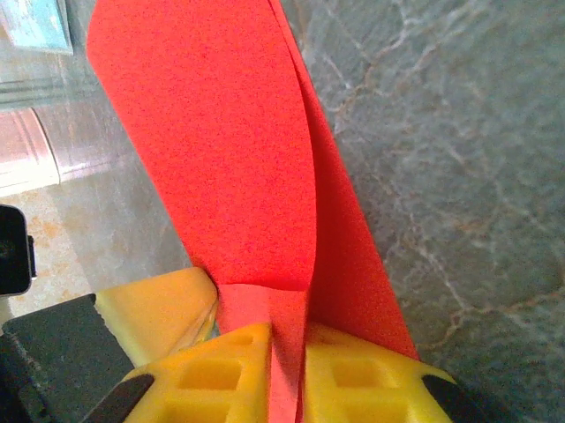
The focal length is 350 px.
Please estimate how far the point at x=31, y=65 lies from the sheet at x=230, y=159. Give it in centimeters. 31.3 centimetres.
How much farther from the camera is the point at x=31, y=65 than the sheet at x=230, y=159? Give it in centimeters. 20.5 centimetres.
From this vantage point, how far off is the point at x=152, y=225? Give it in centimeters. 17.6 centimetres.
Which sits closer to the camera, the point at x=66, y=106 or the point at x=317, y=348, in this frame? The point at x=317, y=348.
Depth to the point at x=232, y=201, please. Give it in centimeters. 10.1 centimetres.
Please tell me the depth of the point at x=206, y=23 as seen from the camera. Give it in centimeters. 8.2 centimetres.
